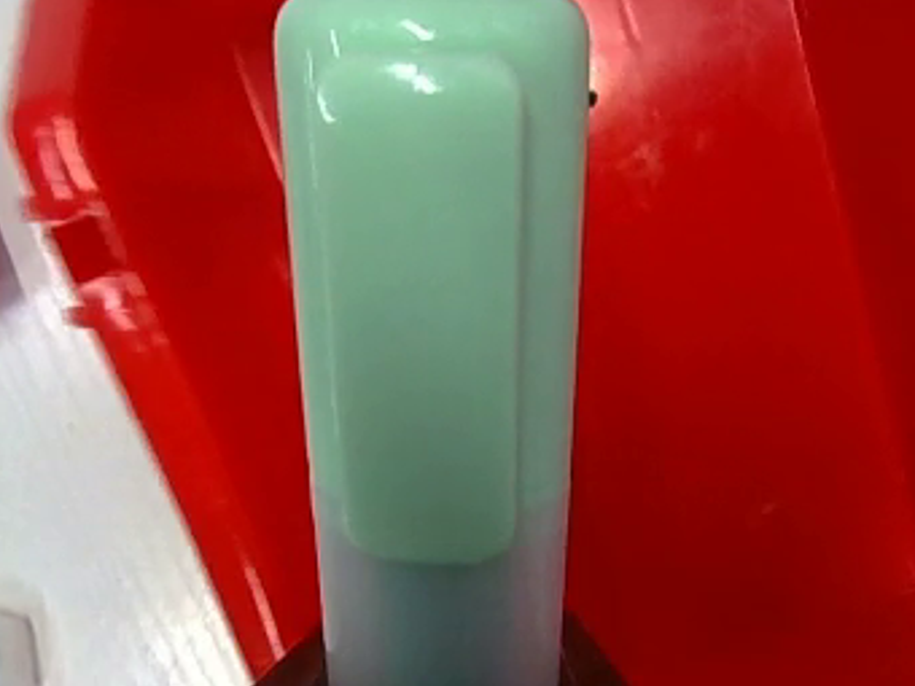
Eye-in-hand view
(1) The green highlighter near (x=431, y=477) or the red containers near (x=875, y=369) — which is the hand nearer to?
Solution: the green highlighter
